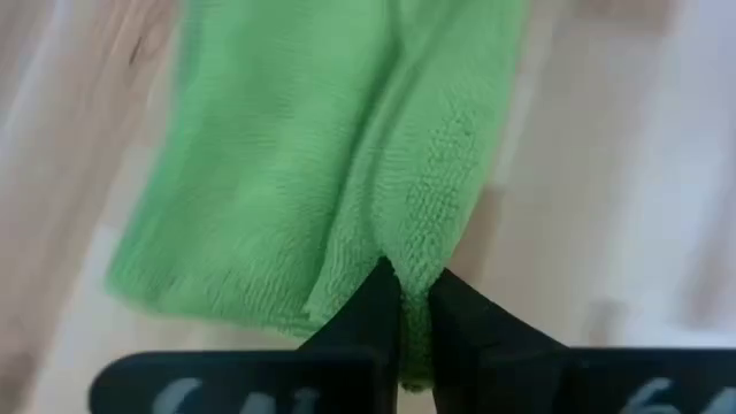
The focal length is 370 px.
[INFO] the point at (714, 146) compared to the point at (449, 338), nearer: The point at (449, 338).
[INFO] camera-to-point at (610, 76) distance: 0.13 m.
[INFO] viewer distance to the point at (549, 28): 0.13 m.
[INFO] camera depth of the point at (51, 285): 0.13 m.
[INFO] the point at (714, 146) distance from the point at (610, 76): 0.04 m.
[INFO] distance camera to the point at (213, 283): 0.12 m.
[INFO] the point at (519, 160) camera depth: 0.13 m.
